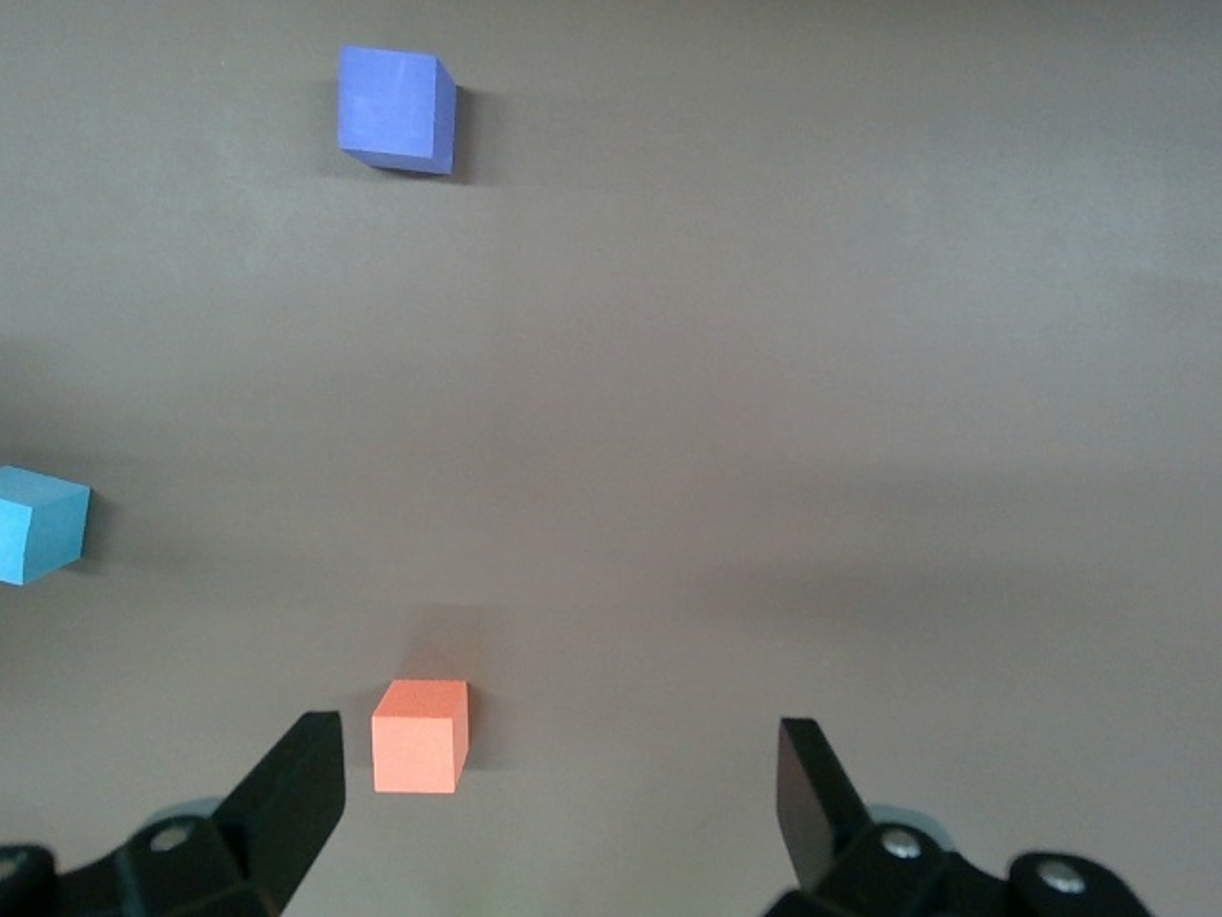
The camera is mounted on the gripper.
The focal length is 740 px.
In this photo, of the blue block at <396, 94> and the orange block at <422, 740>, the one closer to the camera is the blue block.
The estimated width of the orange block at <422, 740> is 71 mm.
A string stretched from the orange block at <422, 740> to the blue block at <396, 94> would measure 442 mm.
